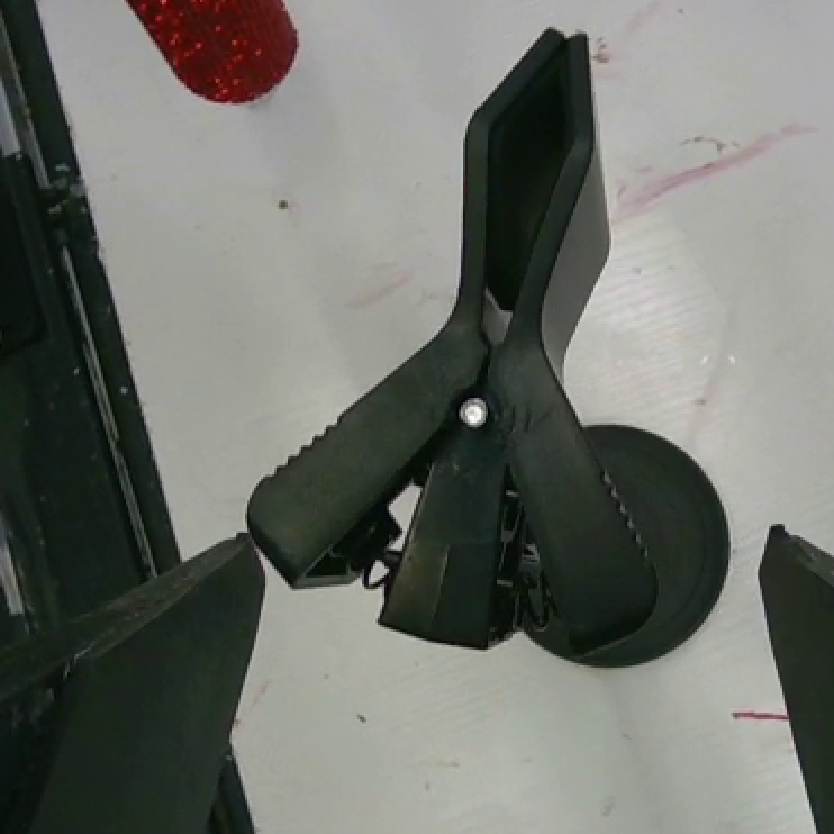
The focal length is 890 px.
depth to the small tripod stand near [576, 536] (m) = 0.11
